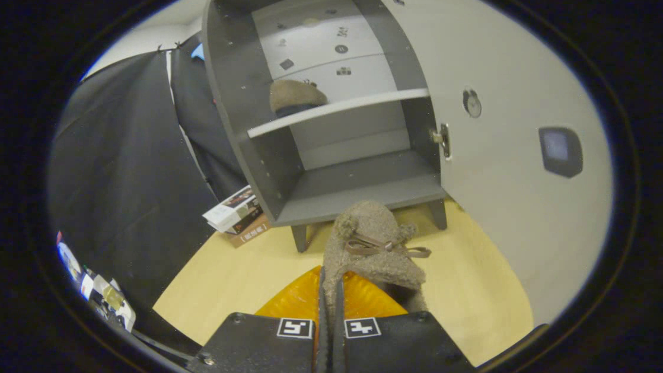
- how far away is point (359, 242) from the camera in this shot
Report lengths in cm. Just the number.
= 13.8
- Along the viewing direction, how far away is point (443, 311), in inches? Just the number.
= 7.1
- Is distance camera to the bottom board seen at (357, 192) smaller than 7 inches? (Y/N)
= N.
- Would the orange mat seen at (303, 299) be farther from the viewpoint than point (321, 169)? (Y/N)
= N.
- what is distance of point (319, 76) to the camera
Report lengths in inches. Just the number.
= 18.8
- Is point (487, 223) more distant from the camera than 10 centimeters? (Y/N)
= Y.
